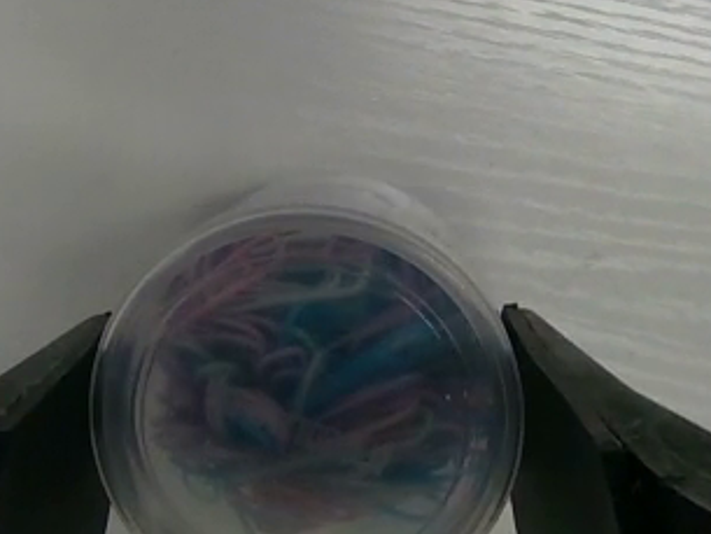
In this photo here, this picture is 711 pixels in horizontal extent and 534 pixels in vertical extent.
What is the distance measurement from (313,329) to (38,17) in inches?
3.62

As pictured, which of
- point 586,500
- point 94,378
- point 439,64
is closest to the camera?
point 586,500

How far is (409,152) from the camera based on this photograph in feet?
0.59

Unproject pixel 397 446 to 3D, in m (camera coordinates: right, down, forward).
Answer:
(0.006, 0.025, 0.132)

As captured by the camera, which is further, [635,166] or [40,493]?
[635,166]

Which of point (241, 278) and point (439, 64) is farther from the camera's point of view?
point (439, 64)

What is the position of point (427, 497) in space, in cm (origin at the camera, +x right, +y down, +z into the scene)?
(1.0, 3.2, 13.2)

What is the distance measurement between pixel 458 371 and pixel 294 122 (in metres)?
0.07

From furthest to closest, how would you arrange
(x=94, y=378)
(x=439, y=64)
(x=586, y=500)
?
(x=439, y=64)
(x=94, y=378)
(x=586, y=500)

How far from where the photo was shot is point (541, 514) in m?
0.12

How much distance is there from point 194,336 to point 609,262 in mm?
91

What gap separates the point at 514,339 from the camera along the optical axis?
5.30 inches

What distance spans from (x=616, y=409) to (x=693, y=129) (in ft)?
0.32

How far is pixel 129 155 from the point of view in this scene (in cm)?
18.0

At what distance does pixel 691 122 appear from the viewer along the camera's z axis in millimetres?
180

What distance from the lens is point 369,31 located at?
0.580 feet

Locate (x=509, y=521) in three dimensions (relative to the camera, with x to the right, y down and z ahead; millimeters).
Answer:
(31, 52, 191)

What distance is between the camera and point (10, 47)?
0.18 metres

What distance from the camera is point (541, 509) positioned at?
12.1 centimetres

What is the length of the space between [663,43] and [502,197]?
0.04 meters

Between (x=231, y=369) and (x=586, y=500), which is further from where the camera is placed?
(x=231, y=369)

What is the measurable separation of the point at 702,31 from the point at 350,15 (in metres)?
0.07

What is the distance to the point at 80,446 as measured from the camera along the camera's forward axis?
0.407ft
